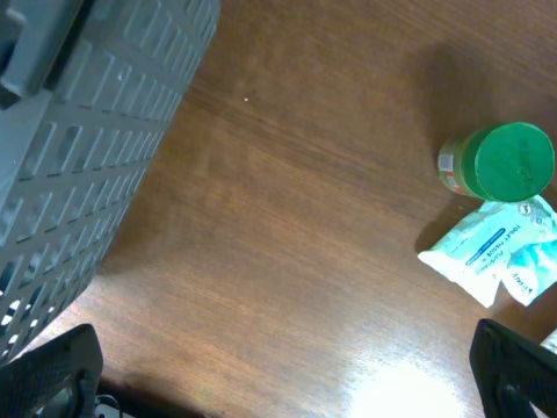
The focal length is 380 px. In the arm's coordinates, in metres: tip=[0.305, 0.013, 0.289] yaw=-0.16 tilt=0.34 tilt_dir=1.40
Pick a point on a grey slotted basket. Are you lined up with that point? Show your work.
Grey slotted basket: at (64, 149)
Where the gripper would land: (287, 210)
Gap right in the picture ≈ -0.109 m
Gap up in the picture ≈ 0.052 m
Picture right, in the arm's axes = (cos(yaw), sin(yaw)) = (cos(-0.16), sin(-0.16)) = (0.987, -0.159)
Picture up, in the arm's axes = (-sin(yaw), cos(yaw)) = (0.159, 0.987)
Move = gap right × picture right + gap up × picture up = -0.109 × (0.987, -0.159) + 0.052 × (0.159, 0.987) = (-0.099, 0.069) m
Target = tip + move = (0.305, 0.013) + (-0.099, 0.069) = (0.206, 0.082) m
Distance to move = √((-0.099)² + 0.069²) = 0.121 m
Lined up (within 0.02 m)? 0.121 ≥ 0.02, so no
